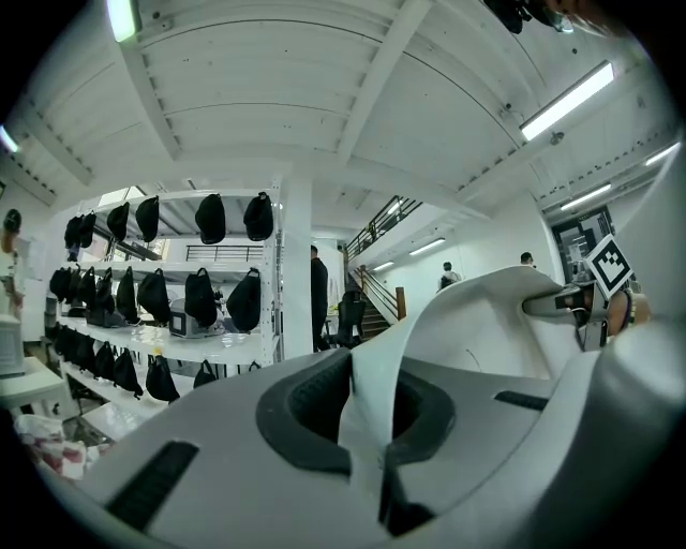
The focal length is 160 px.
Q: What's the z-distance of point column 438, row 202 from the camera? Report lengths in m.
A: Somewhere near 2.10 m.
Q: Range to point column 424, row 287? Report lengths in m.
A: Estimated at 4.40 m.
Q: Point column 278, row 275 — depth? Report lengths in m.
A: Its depth is about 1.22 m.
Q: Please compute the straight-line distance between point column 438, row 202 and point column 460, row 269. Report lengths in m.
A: It's about 2.07 m.
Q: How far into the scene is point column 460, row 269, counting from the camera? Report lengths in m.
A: Close to 3.36 m.
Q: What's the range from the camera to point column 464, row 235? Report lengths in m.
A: It's about 3.23 m away.
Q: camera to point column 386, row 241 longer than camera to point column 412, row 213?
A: Yes.
